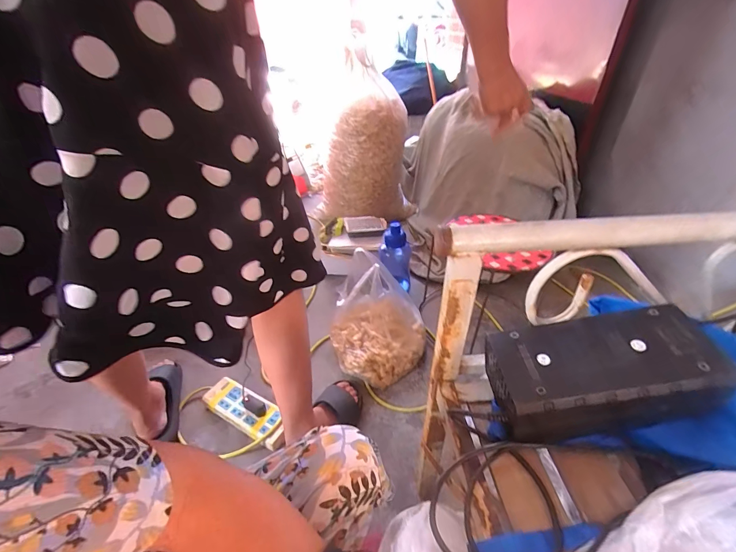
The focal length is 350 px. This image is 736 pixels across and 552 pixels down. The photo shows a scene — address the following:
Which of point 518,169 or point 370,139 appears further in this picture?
point 370,139

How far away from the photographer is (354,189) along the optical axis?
159.6 centimetres

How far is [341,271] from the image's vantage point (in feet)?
4.131

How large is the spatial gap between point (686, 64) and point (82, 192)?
1.409 metres

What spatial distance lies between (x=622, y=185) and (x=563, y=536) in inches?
50.80

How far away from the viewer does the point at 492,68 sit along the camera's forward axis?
533 mm

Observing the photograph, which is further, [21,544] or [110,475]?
[110,475]

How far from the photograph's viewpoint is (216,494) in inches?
9.70

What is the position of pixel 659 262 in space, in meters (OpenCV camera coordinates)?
(0.807, -0.038, 0.968)

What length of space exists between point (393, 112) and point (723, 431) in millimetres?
1385

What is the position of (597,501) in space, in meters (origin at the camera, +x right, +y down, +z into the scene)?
(0.234, 0.229, 0.356)

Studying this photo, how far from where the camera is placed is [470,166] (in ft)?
3.998

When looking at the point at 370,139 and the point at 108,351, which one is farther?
the point at 370,139

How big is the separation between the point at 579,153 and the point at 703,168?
1.080ft

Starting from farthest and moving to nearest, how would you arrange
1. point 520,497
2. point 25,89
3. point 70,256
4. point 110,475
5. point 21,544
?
point 520,497 → point 70,256 → point 25,89 → point 110,475 → point 21,544

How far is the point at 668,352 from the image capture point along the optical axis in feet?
1.179

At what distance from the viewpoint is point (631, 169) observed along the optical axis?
1.205m

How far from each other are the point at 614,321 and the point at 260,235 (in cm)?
45.1

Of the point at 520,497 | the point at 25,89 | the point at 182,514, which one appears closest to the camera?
the point at 182,514

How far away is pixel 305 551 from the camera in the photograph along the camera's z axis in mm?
237

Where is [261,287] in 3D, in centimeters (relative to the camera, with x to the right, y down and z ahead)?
(-16.8, 1.8, 55.1)

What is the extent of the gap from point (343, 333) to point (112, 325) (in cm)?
64.0

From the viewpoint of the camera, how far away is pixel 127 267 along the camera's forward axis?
35.4cm
